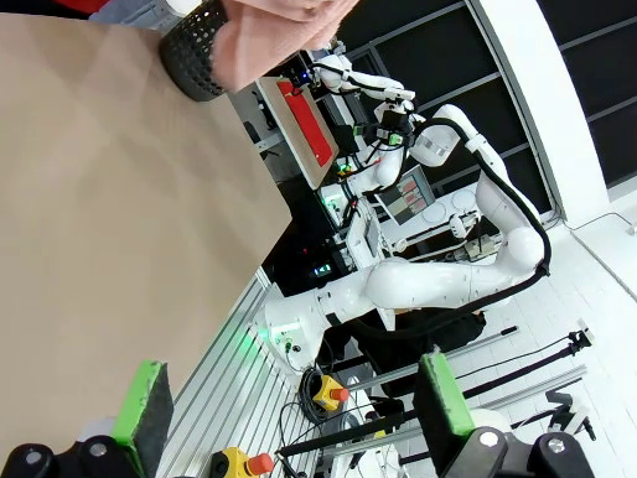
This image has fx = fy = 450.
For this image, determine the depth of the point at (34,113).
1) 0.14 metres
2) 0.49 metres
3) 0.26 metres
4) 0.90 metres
2
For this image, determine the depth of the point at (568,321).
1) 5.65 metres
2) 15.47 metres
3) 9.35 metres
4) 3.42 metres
4
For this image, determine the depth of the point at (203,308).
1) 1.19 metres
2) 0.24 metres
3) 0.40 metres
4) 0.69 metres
4
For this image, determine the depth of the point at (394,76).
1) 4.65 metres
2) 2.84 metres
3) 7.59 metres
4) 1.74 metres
1
